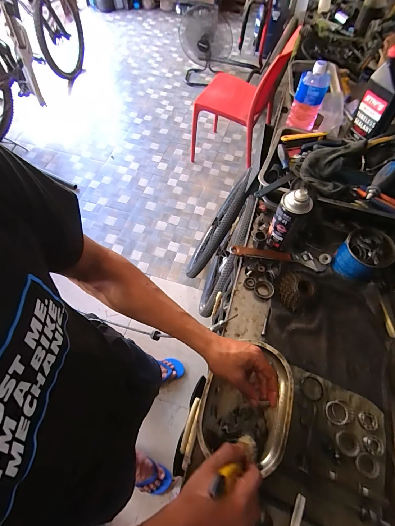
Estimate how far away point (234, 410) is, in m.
0.473
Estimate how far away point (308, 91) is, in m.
0.755
